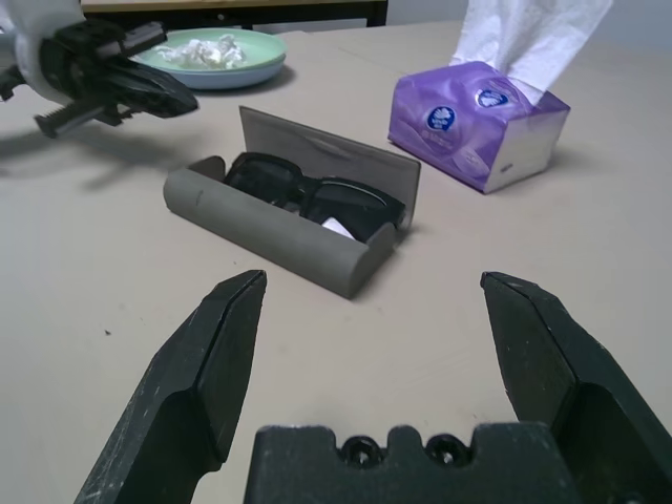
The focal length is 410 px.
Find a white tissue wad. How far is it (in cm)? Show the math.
Pixel: (200, 55)
Edge pixels: (165, 60), (241, 50)
Size in pixels = sqrt((241 - 165)^2 + (60 - 50)^2) = 77 px
True size: about 9.0 cm
Depth = focal length * true size / size in pixels = 410 * 9.0 / 77 = 47.9 cm
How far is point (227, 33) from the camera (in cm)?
59.6
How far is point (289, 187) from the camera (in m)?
0.284
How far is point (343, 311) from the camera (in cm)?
22.2
